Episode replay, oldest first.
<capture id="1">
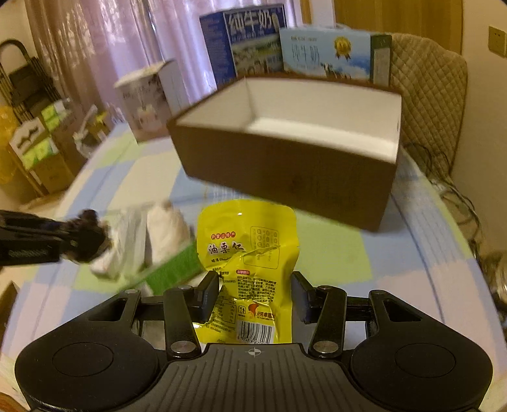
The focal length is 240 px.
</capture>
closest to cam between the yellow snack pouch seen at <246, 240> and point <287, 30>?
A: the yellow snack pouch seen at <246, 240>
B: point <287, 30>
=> A
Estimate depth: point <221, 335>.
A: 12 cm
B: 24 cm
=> A
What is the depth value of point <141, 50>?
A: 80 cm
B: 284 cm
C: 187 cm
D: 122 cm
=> D
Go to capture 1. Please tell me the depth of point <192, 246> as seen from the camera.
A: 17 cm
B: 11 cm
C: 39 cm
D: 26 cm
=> D
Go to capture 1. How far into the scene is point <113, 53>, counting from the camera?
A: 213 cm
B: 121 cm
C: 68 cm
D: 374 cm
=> B
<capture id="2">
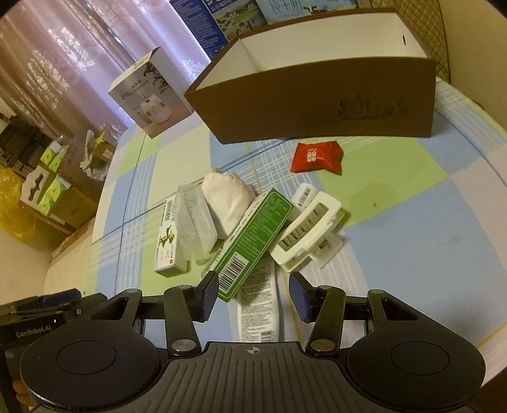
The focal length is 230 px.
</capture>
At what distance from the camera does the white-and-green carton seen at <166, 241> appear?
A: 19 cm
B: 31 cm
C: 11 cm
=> B
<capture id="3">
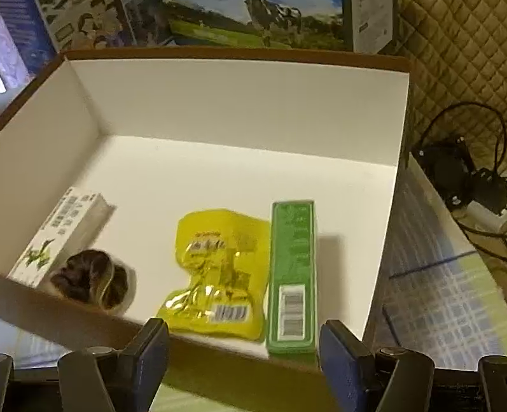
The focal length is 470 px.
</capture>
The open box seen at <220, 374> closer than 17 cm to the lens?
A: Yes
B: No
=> B
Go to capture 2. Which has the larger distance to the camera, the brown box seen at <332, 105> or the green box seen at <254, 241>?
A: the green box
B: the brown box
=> B
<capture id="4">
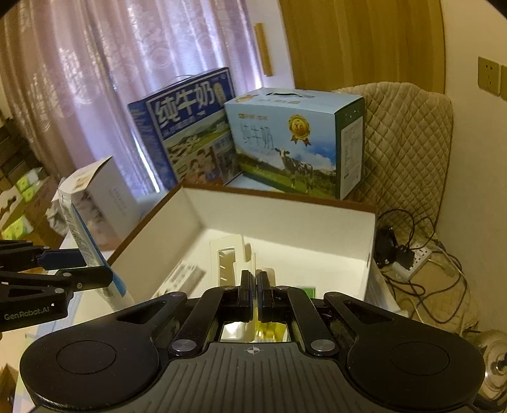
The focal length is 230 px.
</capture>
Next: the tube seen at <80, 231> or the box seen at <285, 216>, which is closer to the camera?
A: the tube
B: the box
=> A
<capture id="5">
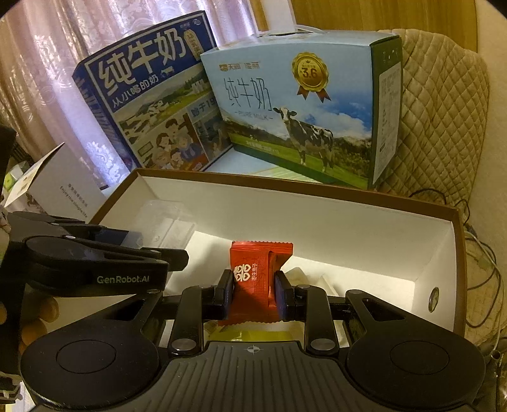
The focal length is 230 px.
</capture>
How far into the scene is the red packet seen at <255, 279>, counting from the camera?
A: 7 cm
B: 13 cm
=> B
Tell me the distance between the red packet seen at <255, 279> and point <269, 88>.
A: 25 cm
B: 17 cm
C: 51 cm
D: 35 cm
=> A
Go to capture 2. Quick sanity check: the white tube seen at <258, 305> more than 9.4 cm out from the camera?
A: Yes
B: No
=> A
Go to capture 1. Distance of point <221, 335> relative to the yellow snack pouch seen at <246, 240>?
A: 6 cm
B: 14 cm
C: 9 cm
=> A
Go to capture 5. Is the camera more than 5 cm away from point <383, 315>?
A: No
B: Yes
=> B
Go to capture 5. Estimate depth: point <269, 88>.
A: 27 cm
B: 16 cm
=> A
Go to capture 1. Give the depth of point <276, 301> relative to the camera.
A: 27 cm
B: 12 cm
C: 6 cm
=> B
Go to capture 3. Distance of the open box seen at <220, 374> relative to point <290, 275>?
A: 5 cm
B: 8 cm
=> B
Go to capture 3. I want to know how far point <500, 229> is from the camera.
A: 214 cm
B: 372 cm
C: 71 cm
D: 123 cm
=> C
